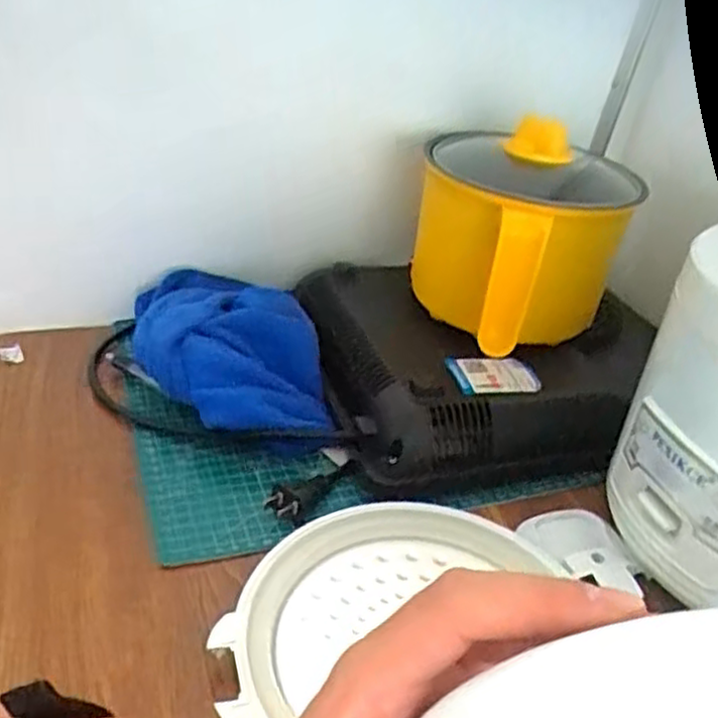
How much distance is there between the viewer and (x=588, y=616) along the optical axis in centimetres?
19.4

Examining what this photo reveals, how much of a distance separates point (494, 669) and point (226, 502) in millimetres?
309

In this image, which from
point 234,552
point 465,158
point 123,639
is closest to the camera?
point 123,639

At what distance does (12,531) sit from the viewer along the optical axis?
461 millimetres

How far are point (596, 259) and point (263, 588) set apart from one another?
0.343 m

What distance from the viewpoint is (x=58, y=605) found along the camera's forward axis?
41.1 centimetres

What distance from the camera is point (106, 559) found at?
446 mm

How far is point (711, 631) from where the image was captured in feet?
0.621

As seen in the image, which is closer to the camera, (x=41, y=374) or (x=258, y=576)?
(x=258, y=576)

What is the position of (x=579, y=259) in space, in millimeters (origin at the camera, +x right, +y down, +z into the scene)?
(162, -73, 547)

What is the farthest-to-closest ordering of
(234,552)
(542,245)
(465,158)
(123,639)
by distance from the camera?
1. (465,158)
2. (542,245)
3. (234,552)
4. (123,639)

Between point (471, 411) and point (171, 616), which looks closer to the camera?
point (171, 616)

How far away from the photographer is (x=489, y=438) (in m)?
0.533

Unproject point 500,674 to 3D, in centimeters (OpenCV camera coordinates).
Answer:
(3.9, 8.6, 20.4)

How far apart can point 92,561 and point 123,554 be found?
0.059 ft

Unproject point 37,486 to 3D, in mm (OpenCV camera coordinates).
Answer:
(-215, 85, 500)

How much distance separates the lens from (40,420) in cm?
55.3

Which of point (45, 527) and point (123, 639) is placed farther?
point (45, 527)

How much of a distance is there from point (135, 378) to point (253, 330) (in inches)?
4.09

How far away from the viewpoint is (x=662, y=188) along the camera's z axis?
0.794 meters

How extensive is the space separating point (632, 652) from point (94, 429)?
450mm

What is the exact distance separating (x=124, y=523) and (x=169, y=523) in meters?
0.030

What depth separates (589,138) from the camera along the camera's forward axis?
2.339 feet
